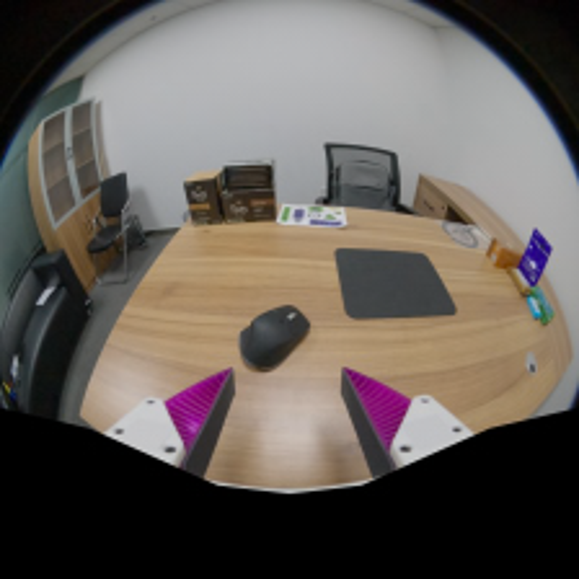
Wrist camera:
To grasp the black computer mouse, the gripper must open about 2.6 inches.
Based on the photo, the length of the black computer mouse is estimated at 4.1 inches.
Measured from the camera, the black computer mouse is 12.1 inches away.
